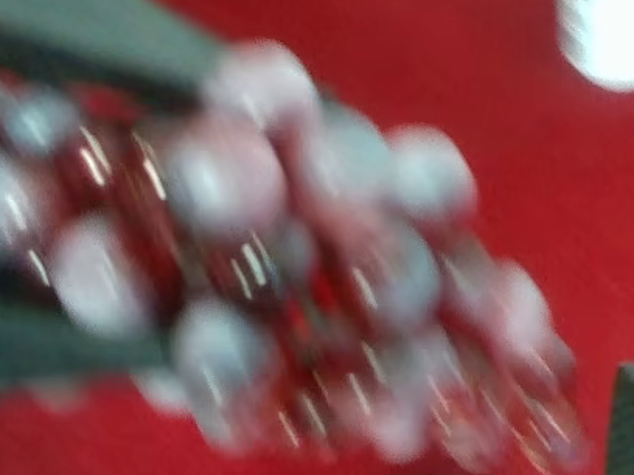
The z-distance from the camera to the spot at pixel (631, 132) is 46 cm.
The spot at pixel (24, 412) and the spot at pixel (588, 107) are 33 cm apart.
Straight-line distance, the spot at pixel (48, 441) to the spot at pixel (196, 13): 26 cm.
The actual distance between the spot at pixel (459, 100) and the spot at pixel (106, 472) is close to 26 cm.
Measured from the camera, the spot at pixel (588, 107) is 47 cm away.
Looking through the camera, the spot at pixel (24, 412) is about 52 cm away.
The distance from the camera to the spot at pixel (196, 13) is 57 cm.
